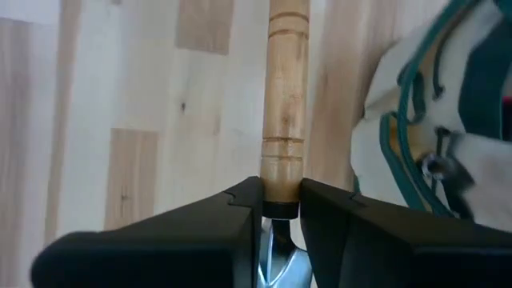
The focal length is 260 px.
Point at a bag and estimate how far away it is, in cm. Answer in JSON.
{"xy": [430, 156], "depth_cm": 15.3}
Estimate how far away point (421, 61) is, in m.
0.168
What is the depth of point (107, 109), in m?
0.214
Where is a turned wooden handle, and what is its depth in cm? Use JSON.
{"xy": [289, 20], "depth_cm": 9.8}
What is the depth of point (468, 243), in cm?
3.9
